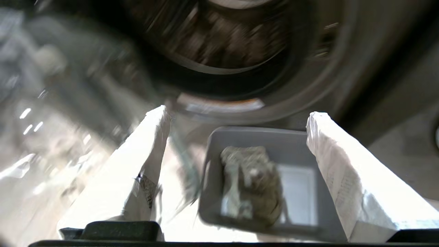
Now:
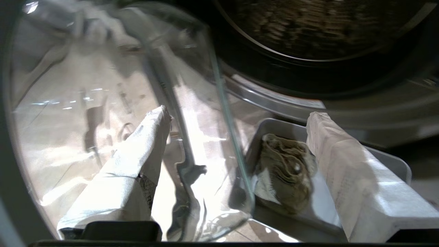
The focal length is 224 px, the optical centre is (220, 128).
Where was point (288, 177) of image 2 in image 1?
[256, 187]
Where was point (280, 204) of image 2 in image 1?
[254, 218]
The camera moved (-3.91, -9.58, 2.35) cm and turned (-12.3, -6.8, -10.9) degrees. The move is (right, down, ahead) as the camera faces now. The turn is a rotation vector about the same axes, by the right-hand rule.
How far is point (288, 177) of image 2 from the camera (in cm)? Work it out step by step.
In image 1: (256, 187)
Lens distortion: small
With the camera's turn undone = (256, 187) rotated by (12.3, 6.8, 10.9) degrees = (275, 147)
Shift in y = 147 - 177 = -30 px
Pixels from centre = 147 - 128 = 19 px
Depth = (focal length * move down - pixels from centre * move ahead) / shift = (224 * (-9.58) - 19 * 2.35) / (-30) = (-2145.92 - 44.65) / (-30) = -2190.57 / (-30) = 73.0 cm
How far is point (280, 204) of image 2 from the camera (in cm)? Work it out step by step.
In image 1: (254, 218)
Lens distortion: small
With the camera's turn undone = (254, 218) rotated by (12.3, 6.8, 10.9) degrees = (266, 174)
Shift in y = 174 - 204 = -30 px
Pixels from centre = 174 - 128 = 46 px
Depth = (focal length * move down - pixels from centre * move ahead) / shift = (224 * (-9.58) - 46 * 2.35) / (-30) = (-2145.92 - 108.1) / (-30) = -2254.02 / (-30) = 75.1 cm
